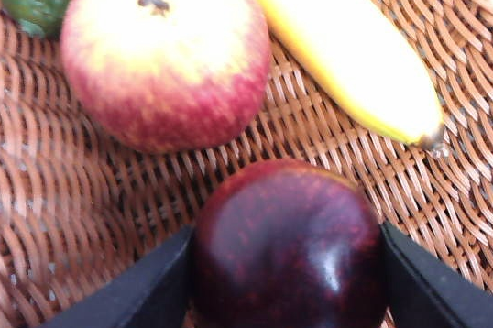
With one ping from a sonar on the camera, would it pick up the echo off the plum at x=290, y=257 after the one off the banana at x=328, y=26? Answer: no
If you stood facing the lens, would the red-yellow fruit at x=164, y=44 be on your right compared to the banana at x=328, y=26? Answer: yes
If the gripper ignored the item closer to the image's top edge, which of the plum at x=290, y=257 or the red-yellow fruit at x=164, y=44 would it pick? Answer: the plum
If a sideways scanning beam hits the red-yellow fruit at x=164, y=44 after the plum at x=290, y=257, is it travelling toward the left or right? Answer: left
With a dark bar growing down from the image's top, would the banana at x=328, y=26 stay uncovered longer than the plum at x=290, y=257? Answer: no
